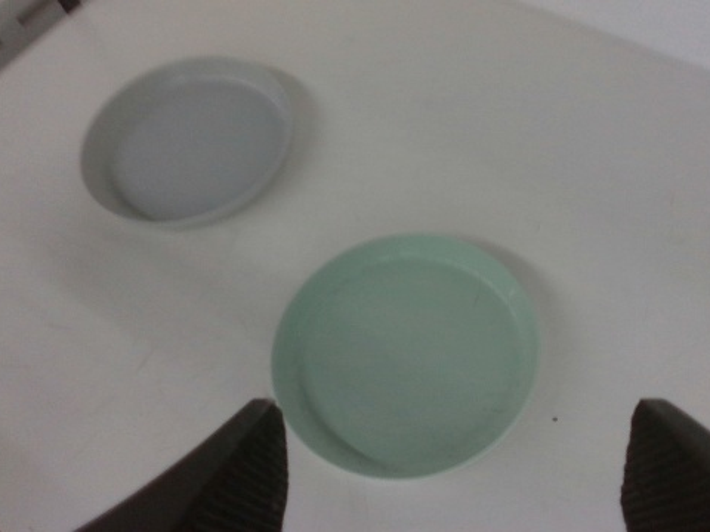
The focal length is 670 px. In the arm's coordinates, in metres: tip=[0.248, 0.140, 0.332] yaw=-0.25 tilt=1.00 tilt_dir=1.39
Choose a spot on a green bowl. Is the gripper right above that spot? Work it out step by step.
Green bowl: pixel (408, 355)
Where the gripper would land: below the picture
Error right in the picture ≈ -0.049 m
Error up in the picture ≈ 0.187 m
Picture right, in the arm's axes = (cos(yaw), sin(yaw)) = (cos(-0.25), sin(-0.25)) = (0.969, -0.247)
Picture up, in the arm's axes = (-sin(yaw), cos(yaw)) = (0.247, 0.969)
Move = error right × picture right + error up × picture up = -0.049 × (0.969, -0.247) + 0.187 × (0.247, 0.969) = (-0.001, 0.193) m
Target = tip + move = (0.248, 0.140) + (-0.001, 0.193) = (0.247, 0.333) m
Length of the move = √((-0.001)² + 0.193²) = 0.193 m
Lined up (within 0.02 m)? 0.193 ≥ 0.02, so no
